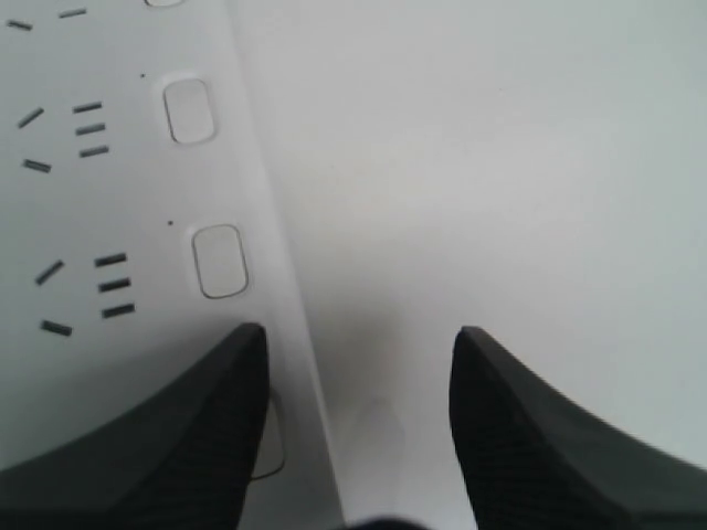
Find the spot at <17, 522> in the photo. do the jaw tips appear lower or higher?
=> Higher
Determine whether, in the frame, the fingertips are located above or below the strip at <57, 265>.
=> Below
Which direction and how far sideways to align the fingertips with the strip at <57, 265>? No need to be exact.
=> Left by 7 cm
